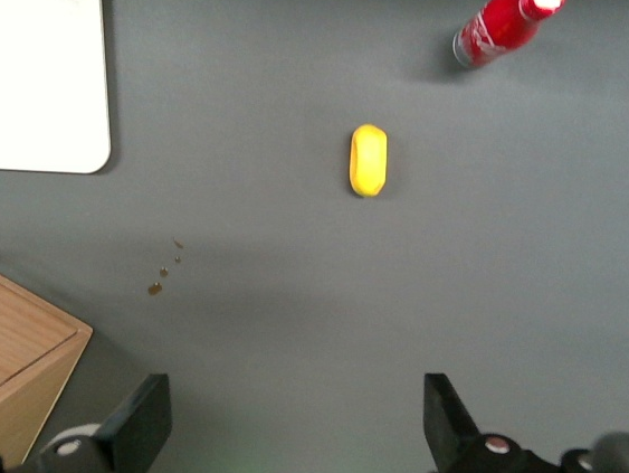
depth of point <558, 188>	52.5 centimeters
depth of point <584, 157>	51.5 centimeters
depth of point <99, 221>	56.7 centimeters
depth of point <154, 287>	58.4 centimeters
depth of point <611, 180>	52.0 centimeters
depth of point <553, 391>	58.9 centimeters
